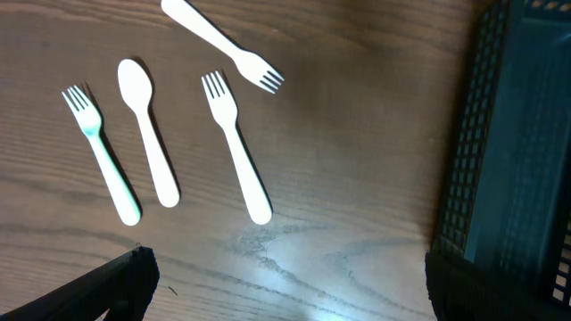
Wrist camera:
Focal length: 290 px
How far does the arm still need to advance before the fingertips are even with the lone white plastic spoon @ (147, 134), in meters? 0.220 meters.
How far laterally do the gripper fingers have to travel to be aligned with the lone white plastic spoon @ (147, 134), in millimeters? 150 millimeters left.
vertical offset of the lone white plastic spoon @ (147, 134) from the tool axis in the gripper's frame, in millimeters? 38 millimeters down.
